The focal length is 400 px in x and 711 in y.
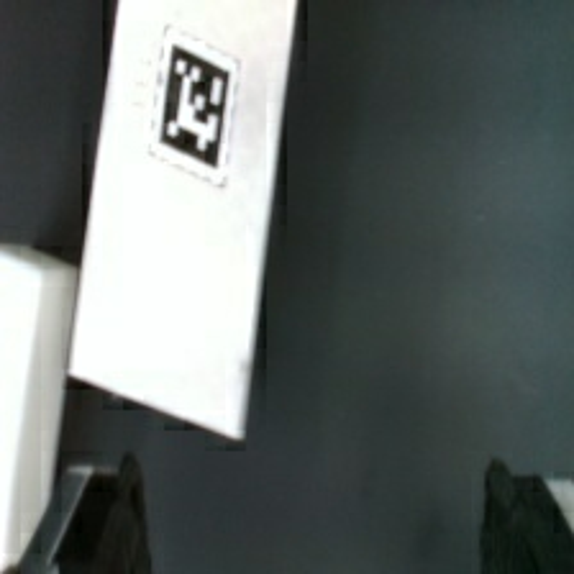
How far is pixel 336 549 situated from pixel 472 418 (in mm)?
70

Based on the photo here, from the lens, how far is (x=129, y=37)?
0.446ft

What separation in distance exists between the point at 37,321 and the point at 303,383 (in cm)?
10.0

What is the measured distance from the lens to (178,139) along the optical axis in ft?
0.451

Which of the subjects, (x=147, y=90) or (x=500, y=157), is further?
(x=500, y=157)

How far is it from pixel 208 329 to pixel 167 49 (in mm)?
55

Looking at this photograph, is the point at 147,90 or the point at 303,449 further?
the point at 303,449

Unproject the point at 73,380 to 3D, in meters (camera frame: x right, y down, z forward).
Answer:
(-0.089, 0.023, 0.166)

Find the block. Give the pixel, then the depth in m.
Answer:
(180, 257), 0.138 m

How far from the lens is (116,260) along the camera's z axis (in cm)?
13.5

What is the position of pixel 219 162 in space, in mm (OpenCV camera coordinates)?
(-25, -23, 139)

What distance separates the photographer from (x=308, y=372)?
6.92 inches

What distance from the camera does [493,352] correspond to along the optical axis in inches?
7.26

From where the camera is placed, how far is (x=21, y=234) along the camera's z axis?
16.2cm

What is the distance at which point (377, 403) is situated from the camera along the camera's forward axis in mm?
179

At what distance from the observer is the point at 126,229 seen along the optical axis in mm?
136

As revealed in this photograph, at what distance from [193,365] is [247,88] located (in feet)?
0.186
